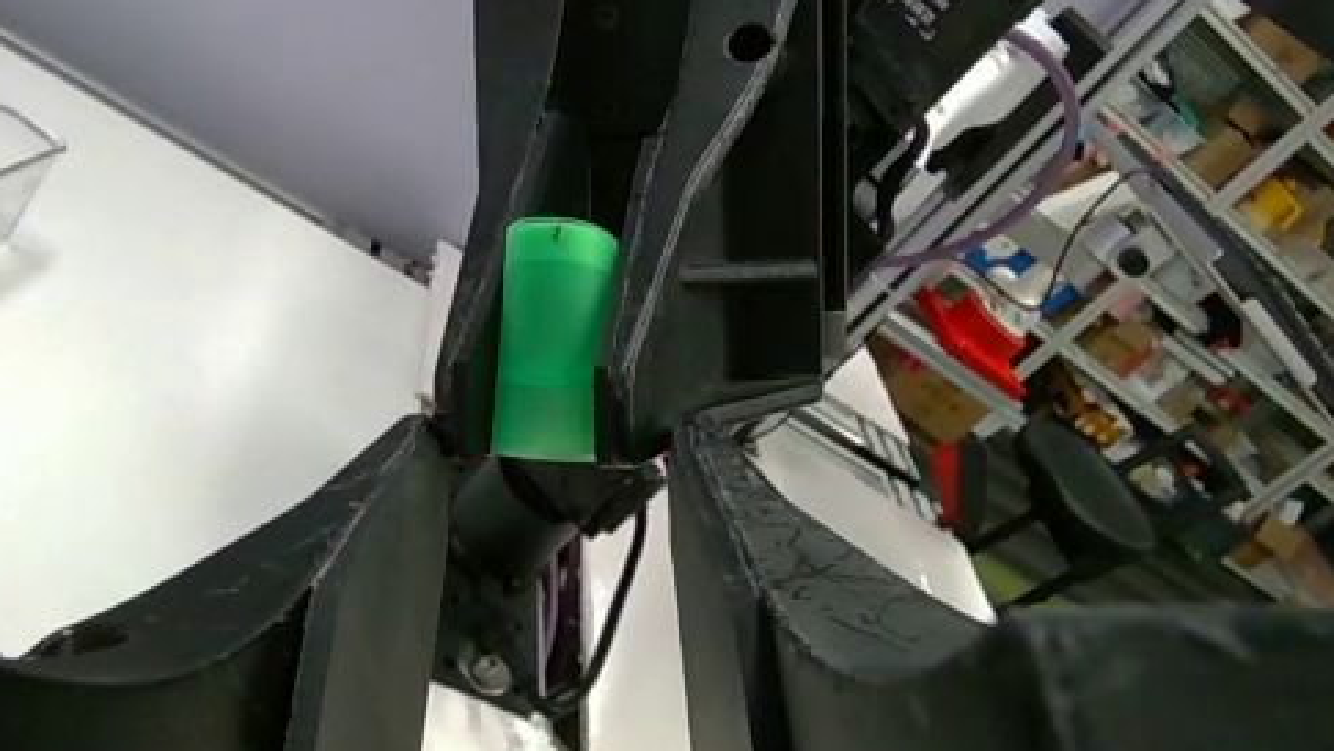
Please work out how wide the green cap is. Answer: 14 millimetres
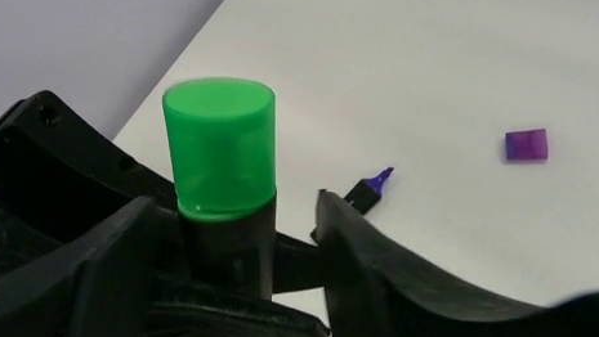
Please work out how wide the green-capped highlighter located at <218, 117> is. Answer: 26 millimetres
